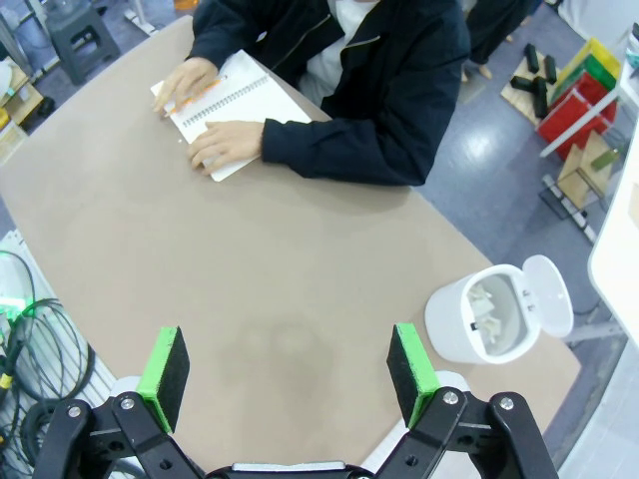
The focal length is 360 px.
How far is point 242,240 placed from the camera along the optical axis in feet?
1.917

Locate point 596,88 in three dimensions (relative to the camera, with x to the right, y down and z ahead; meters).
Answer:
(1.594, -0.929, 1.504)

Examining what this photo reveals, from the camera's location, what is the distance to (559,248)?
1.689m

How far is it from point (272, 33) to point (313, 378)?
0.672 metres

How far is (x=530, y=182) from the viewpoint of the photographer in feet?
5.813

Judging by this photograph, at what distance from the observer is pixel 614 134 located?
1.476m

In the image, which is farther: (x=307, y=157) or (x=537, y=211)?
(x=537, y=211)

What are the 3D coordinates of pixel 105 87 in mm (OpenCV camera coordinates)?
(-467, -353, 638)

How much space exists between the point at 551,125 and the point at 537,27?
1306mm

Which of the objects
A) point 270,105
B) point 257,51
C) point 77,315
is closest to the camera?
point 77,315

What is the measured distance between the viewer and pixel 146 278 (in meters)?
0.551

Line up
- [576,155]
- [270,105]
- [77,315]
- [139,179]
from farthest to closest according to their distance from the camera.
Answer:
[576,155]
[270,105]
[139,179]
[77,315]

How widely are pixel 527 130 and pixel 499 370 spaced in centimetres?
185.7

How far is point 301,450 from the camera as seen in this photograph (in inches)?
19.98

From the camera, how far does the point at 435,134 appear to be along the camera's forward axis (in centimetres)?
55.5

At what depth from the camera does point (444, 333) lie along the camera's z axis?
1.688ft

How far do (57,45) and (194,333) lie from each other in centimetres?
183.5

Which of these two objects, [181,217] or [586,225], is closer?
[181,217]

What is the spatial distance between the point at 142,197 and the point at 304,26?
1.461ft

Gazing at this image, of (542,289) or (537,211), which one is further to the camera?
(537,211)

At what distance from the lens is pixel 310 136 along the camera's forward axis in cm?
57.7

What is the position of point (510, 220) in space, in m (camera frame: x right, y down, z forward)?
(0.980, -0.151, 1.693)

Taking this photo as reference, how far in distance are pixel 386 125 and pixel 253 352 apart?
0.426 m
